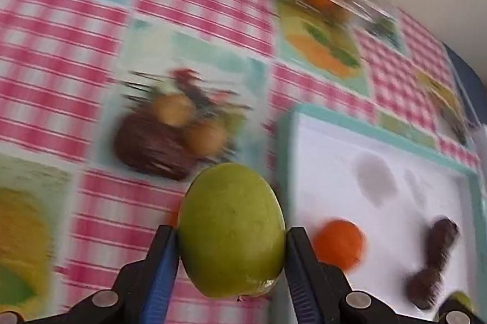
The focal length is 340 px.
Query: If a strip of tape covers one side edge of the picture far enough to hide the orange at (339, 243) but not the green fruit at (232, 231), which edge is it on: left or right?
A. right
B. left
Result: A.
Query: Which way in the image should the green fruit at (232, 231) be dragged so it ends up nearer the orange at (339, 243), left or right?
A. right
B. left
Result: A.
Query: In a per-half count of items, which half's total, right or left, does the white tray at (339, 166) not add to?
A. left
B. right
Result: A.
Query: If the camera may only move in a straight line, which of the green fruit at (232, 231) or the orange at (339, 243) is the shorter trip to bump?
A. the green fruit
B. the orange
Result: A.
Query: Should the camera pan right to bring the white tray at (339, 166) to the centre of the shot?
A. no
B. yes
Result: B.
